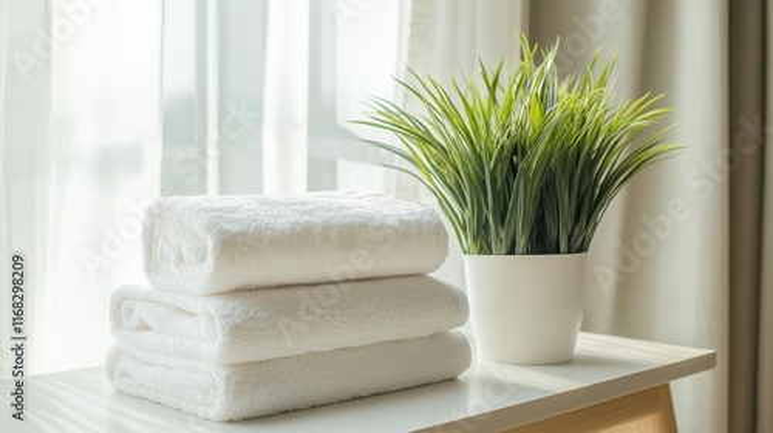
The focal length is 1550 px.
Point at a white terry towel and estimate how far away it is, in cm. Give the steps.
Location: (285, 378)
Edges: (115, 387), (467, 362)
Size in pixels = √((467 − 115)² + (387 − 362)²) = 353 px
Actual size ≈ 33.2 cm
Distance = focal length × actual size ÷ size in pixels = 1550 × 33.2 ÷ 353 = 145.8 cm
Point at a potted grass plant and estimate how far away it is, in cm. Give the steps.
Location: (524, 186)
Edges: (524, 37), (531, 362)
Size in pixels = √((531 − 524)² + (362 − 37)²) = 325 px
Actual size ≈ 35.1 cm
Distance = focal length × actual size ÷ size in pixels = 1550 × 35.1 ÷ 325 = 167.4 cm
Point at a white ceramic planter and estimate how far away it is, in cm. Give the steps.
Location: (526, 305)
Edges: (470, 303), (582, 308)
Size in pixels = √((582 − 470)² + (308 − 303)²) = 112 px
Actual size ≈ 11.9 cm
Distance = focal length × actual size ÷ size in pixels = 1550 × 11.9 ÷ 112 = 164.7 cm
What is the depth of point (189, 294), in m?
1.429
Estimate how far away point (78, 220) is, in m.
1.736
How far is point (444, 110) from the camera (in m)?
1.659
